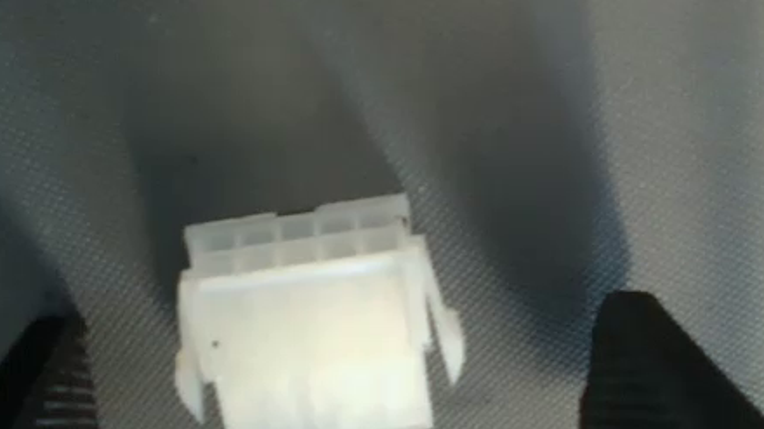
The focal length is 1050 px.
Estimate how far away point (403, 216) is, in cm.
11.5
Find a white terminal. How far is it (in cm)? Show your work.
Location: (308, 327)
Edges: (181, 346), (449, 307)
Size in the image = √((449 - 181)² + (346 - 307)²) = 271 px
True size ≈ 3.0 cm
Depth = focal length × true size / size in the image = 1050 × 3.0 / 271 = 11.6 cm
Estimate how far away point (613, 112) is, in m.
0.115
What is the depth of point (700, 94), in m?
0.114
